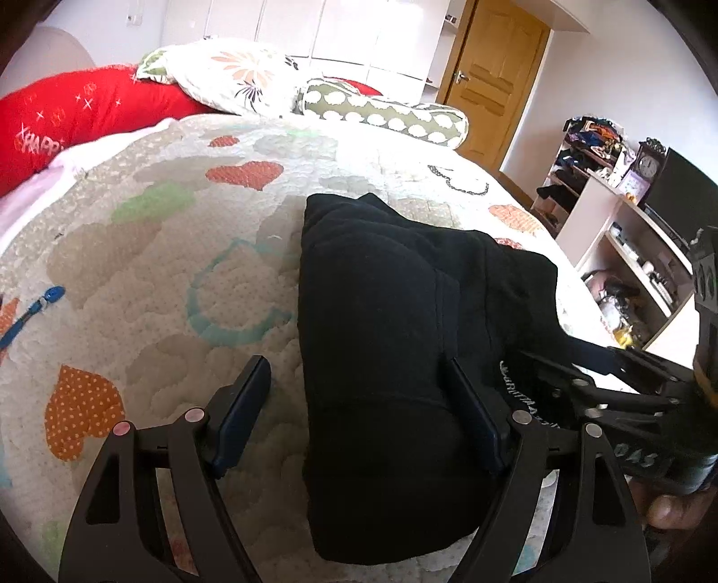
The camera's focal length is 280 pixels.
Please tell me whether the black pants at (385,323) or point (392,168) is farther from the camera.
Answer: point (392,168)
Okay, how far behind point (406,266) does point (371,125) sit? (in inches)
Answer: 16.4
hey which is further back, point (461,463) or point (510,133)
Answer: point (510,133)
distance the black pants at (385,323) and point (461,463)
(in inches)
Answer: 2.5
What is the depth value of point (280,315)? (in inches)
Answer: 5.9
